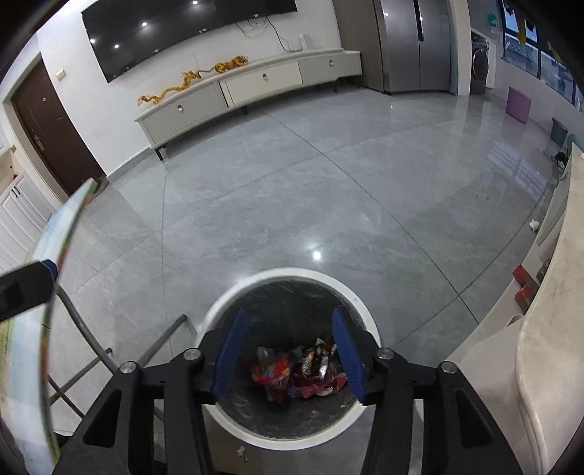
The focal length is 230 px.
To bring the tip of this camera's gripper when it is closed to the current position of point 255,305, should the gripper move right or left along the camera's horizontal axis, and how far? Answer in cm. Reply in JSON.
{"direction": "left", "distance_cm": 5.4}

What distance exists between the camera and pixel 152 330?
0.61 meters

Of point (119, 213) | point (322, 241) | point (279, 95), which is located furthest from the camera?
point (279, 95)

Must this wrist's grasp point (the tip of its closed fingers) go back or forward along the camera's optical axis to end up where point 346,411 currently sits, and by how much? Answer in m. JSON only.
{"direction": "forward", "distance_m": 0.084}

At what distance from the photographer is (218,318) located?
318mm

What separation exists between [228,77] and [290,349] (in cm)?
167.4

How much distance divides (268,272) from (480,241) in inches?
28.37

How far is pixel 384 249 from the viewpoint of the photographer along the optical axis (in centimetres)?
62.0

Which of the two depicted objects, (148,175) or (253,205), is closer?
(253,205)

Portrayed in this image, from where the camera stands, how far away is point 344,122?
3.740 ft

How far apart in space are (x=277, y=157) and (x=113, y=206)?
121.5 centimetres

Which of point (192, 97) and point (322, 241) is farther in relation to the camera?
point (192, 97)

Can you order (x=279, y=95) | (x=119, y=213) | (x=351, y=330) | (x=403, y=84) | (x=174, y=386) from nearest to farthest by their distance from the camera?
(x=174, y=386), (x=351, y=330), (x=119, y=213), (x=403, y=84), (x=279, y=95)

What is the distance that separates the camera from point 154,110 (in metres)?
1.12

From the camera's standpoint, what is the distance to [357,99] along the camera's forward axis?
1371 mm

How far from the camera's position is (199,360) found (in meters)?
0.08

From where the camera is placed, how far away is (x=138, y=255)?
0.84 m

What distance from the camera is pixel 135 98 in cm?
113.6

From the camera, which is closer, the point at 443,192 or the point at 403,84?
the point at 443,192

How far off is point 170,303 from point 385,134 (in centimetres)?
125.7

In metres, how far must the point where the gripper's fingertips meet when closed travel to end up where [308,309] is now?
0.25

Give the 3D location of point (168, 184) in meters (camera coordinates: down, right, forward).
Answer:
(-0.405, -0.696, 1.129)

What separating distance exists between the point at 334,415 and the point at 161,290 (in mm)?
697

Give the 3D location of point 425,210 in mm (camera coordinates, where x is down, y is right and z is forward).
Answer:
(-155, 480, 671)

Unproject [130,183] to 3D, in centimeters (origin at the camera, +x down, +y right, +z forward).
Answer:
(-54.6, -120.8, 135.1)

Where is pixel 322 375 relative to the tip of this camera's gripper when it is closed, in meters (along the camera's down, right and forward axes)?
(0.168, 0.057, 0.209)

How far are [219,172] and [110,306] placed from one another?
82.4 cm
